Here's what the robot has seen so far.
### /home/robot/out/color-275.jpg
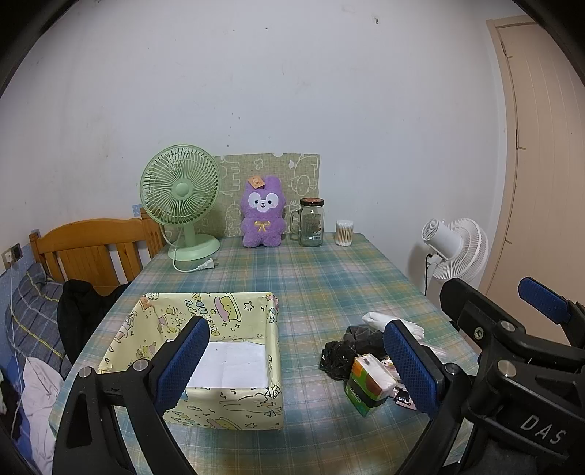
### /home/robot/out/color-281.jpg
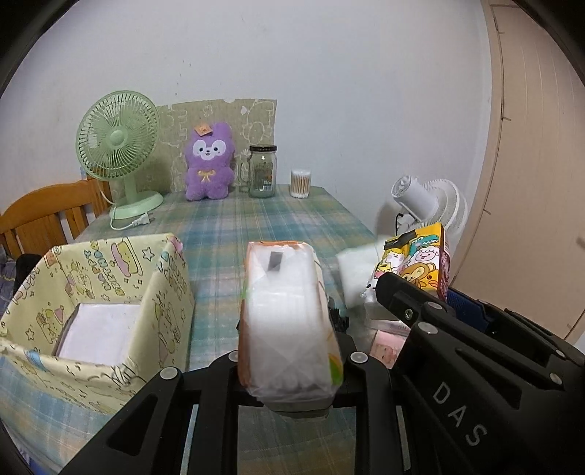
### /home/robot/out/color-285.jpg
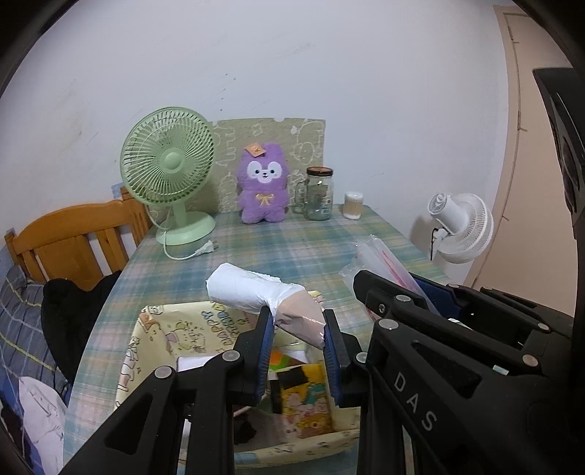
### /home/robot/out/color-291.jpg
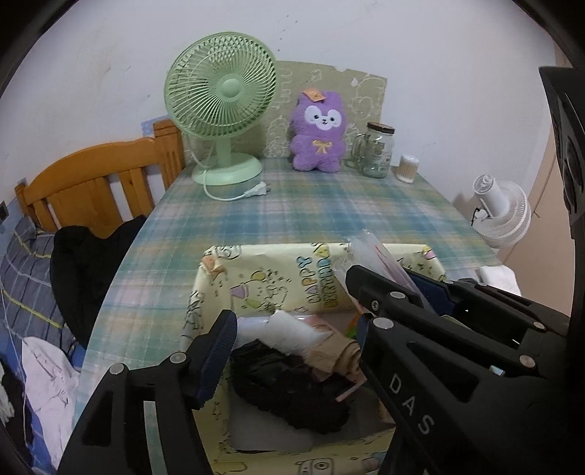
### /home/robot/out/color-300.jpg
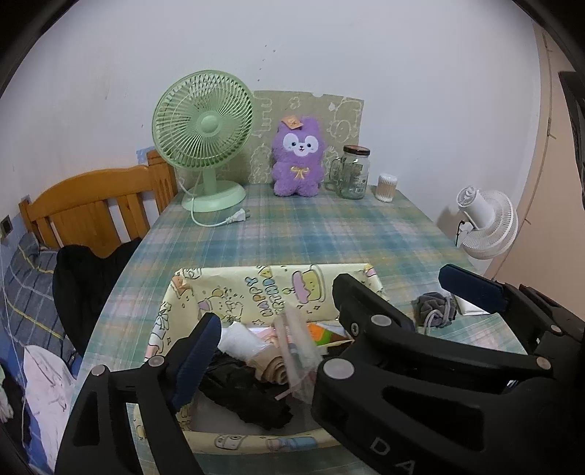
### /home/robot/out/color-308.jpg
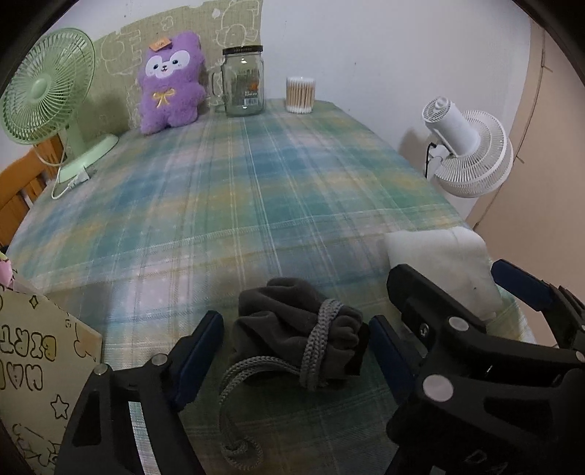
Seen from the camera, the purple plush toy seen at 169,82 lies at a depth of 267 millimeters.
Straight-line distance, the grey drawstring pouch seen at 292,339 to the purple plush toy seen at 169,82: 450 millimeters.
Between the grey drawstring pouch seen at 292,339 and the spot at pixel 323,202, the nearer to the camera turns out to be the grey drawstring pouch seen at 292,339.
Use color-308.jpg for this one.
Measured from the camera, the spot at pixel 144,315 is 118 millimeters away.
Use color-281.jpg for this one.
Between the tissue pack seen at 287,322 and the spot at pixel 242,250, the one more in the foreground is the tissue pack seen at 287,322.
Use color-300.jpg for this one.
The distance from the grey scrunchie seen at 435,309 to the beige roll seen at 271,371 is 235 millimeters.
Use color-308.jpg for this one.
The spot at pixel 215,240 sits 159 millimeters from the camera.
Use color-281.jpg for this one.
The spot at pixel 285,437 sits 138 millimeters from the camera.
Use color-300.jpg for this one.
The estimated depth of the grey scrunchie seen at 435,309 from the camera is 261 millimeters.
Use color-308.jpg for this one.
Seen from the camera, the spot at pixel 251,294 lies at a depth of 103 millimeters.
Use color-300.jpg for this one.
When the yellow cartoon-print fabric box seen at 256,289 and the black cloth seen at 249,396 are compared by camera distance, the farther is the yellow cartoon-print fabric box.
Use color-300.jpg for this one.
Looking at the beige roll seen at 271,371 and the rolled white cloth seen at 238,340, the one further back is the rolled white cloth.
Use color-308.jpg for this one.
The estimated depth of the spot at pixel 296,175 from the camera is 216 millimeters.
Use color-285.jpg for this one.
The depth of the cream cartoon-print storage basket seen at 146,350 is 176 millimeters.
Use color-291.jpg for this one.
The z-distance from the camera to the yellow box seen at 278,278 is 184 millimeters.
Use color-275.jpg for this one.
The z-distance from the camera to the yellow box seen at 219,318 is 300 millimeters.
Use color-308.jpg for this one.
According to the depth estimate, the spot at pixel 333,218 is 179 millimeters from the camera.
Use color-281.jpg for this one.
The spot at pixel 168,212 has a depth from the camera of 490 millimeters.
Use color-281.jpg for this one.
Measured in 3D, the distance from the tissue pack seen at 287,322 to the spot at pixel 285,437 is 147 millimeters.
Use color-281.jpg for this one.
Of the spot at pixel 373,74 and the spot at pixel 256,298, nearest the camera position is the spot at pixel 256,298.
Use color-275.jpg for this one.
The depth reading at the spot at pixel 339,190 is 761 millimeters.
